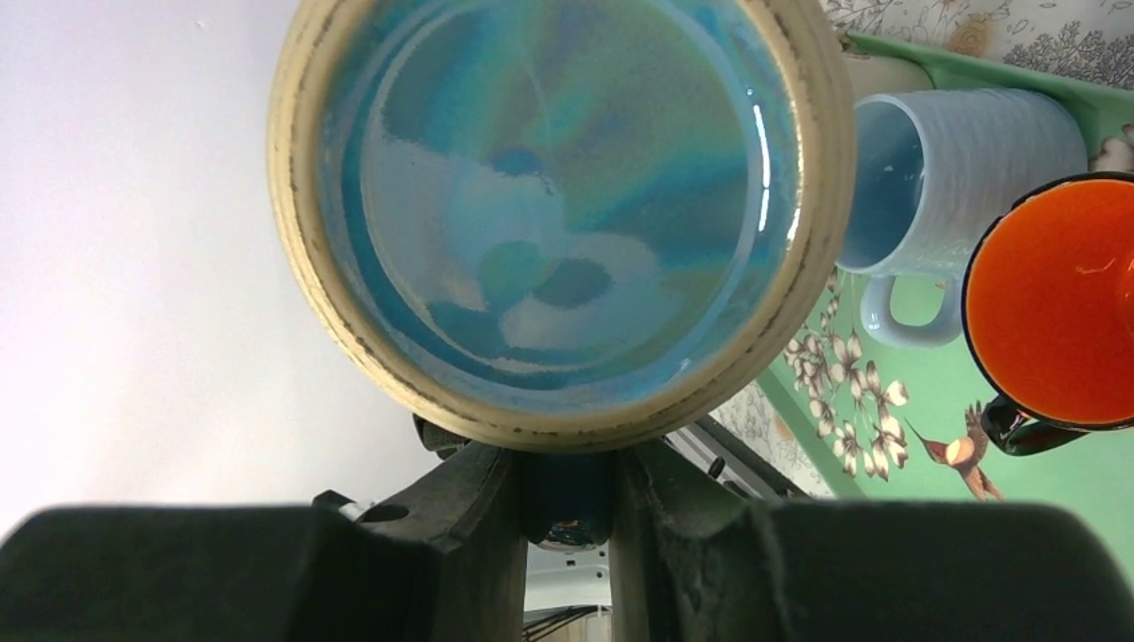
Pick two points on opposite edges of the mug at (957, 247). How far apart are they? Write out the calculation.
Actual size ≈ 13.0 cm
Endpoints: (947, 341), (976, 90)
Size in pixels = √((976 - 947)² + (341 - 90)²) = 253 px
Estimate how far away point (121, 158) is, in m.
0.662
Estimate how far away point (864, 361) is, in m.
0.428
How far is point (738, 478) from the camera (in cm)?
63.6
